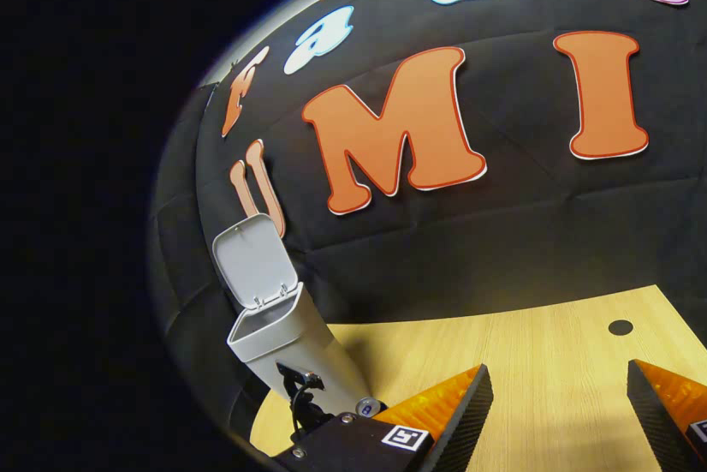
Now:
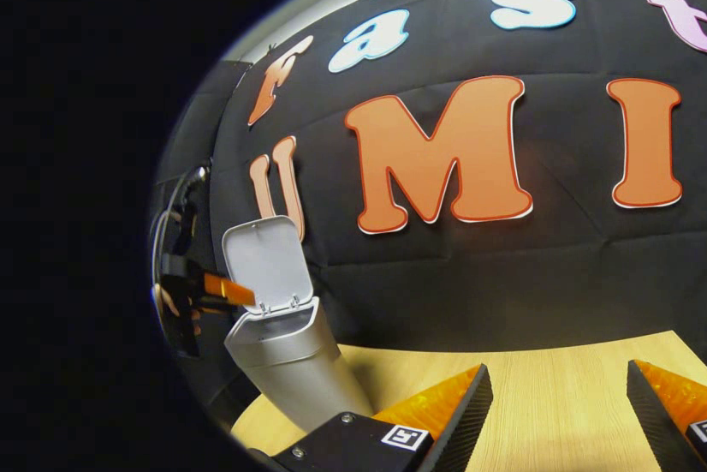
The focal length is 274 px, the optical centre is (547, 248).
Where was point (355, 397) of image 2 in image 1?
[351, 378]
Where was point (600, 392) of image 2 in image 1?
[581, 352]
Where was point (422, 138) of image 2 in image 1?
[372, 118]
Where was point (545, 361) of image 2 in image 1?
[524, 321]
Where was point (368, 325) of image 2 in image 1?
[356, 300]
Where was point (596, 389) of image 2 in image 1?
[577, 349]
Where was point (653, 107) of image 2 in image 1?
[607, 56]
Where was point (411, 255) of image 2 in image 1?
[381, 229]
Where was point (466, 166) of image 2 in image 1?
[417, 137]
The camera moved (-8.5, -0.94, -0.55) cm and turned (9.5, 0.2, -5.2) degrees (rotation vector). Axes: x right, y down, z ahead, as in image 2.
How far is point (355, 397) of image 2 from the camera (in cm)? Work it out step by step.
In image 1: (351, 378)
Lens distortion: too large to triangulate
Depth by eye ≈ 38.7 cm
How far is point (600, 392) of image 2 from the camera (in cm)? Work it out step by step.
In image 1: (581, 352)
Lens distortion: too large to triangulate
Depth by eye ≈ 53.2 cm
